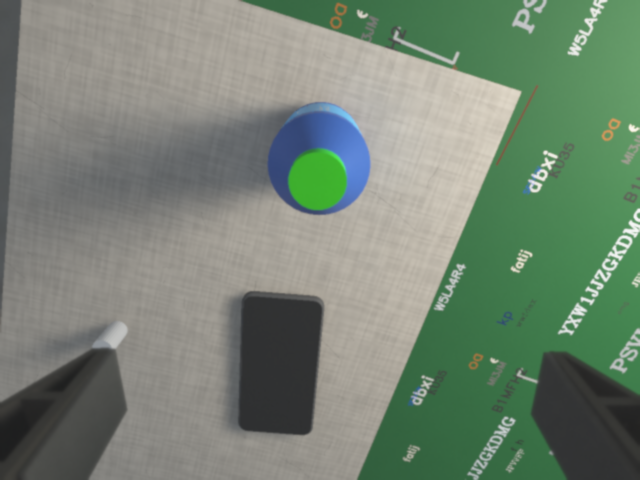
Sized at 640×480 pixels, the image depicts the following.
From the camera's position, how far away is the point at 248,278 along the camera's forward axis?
40.6 cm

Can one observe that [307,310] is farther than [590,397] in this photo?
Yes

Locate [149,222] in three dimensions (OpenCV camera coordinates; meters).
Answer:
(-0.142, -0.015, 0.389)

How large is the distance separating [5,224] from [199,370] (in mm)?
649

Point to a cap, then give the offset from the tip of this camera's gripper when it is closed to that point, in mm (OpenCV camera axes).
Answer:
(111, 336), offset (-181, 55, 310)

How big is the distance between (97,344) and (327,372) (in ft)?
0.67

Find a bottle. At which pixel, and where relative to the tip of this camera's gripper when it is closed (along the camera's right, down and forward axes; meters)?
[318,164], offset (-0.002, -0.066, 0.144)

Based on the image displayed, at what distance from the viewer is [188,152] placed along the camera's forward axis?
0.37 metres

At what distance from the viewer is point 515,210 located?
38.2 centimetres

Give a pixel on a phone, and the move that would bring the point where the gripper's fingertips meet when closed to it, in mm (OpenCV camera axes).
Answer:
(279, 361), offset (-38, 83, 334)

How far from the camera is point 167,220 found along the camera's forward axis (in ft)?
1.27

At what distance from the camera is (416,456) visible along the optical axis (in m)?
0.47

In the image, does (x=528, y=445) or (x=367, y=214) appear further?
(x=528, y=445)

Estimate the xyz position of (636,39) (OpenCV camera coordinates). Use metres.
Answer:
(0.228, -0.145, 0.337)

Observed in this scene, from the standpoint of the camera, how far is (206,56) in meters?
0.34

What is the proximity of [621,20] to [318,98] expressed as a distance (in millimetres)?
223

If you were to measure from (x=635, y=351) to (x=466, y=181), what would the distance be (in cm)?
23.3

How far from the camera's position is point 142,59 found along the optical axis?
345mm

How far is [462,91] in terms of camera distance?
35.0 cm
